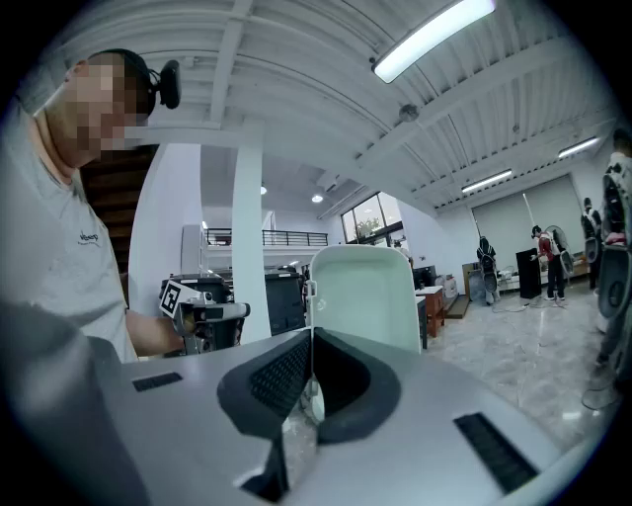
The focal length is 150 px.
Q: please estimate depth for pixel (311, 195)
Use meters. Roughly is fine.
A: Depth: 7.44 meters.
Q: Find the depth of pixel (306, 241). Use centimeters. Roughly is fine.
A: 811 centimeters.
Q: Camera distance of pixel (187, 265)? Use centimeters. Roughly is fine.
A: Approximately 168 centimeters.
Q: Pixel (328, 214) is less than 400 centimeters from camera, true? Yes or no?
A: no
